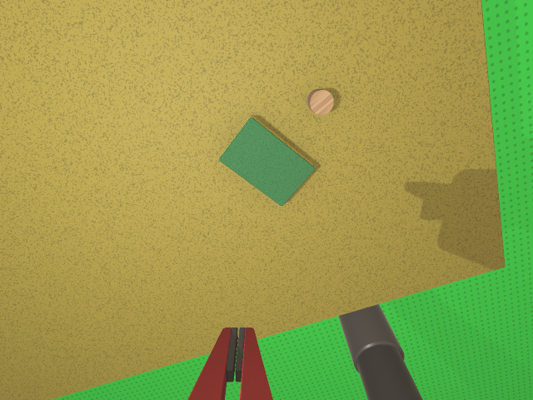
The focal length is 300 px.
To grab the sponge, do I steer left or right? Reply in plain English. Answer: Hmm, right.
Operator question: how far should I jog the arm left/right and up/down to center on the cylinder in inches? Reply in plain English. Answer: 3.0 in to the right and 2.5 in up.
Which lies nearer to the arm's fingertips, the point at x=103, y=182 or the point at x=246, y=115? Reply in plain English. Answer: Looks like the point at x=246, y=115.
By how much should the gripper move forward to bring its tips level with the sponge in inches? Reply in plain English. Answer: The sponge: 11.5 in.
